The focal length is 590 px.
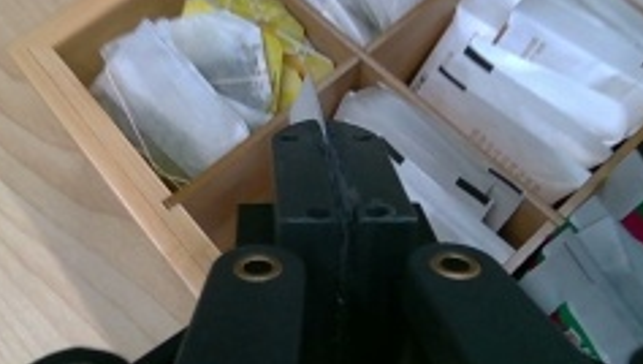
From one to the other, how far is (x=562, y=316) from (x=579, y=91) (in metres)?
0.066

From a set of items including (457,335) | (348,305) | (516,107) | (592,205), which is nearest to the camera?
(457,335)

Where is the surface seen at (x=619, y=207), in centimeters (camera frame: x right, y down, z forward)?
(7.2, 0.6, 15.1)

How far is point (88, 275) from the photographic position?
223mm

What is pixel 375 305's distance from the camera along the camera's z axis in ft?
0.275

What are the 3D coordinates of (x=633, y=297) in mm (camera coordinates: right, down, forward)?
(65, 24, 131)

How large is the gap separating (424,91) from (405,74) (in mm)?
21

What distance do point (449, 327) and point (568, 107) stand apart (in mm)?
122

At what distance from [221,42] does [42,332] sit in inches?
5.00

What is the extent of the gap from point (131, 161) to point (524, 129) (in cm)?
10.7

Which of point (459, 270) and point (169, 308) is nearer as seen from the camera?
point (459, 270)

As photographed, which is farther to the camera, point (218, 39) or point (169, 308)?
point (169, 308)

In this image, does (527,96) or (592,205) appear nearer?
(592,205)

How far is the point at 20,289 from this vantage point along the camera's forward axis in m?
0.221

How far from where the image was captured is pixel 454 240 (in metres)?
0.163

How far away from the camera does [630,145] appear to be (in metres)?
0.157

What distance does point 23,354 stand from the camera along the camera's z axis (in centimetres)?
21.2

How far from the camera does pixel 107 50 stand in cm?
18.6

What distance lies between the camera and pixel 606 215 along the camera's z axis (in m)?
0.134

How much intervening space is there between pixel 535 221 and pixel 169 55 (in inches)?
4.34

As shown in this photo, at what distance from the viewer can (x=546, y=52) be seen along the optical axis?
0.178 meters

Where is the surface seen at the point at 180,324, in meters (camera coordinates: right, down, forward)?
(-0.052, 0.051, 0.216)

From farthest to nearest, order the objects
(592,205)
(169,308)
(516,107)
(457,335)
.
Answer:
(169,308) → (516,107) → (592,205) → (457,335)
